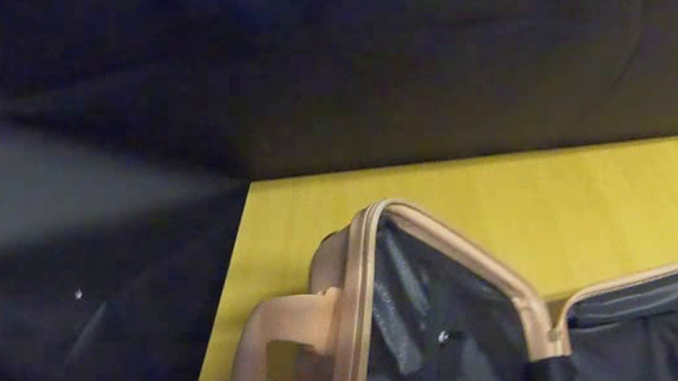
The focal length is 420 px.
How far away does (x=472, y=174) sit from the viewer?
0.438m

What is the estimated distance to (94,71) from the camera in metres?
0.310

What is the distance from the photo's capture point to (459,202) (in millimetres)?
419

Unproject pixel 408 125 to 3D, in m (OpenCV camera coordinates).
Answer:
(0.070, -0.072, 0.400)

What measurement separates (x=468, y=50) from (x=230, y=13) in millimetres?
200

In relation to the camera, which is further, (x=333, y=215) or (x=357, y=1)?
(x=333, y=215)

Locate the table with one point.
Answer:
[584, 201]

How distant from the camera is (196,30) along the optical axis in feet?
0.955

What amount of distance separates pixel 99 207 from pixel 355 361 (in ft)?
1.304

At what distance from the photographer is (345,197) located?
0.454 m

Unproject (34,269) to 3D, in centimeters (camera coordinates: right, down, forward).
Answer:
(-34.7, 10.7, 37.3)

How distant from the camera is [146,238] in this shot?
0.460 meters

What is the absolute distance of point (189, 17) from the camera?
279 millimetres

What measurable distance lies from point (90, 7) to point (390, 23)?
0.785 ft

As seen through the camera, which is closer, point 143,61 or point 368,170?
point 143,61

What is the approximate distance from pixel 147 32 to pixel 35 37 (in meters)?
0.109

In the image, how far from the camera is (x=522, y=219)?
393 mm

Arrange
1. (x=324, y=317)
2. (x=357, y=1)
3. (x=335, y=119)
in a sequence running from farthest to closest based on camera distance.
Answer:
(x=335, y=119) > (x=357, y=1) > (x=324, y=317)
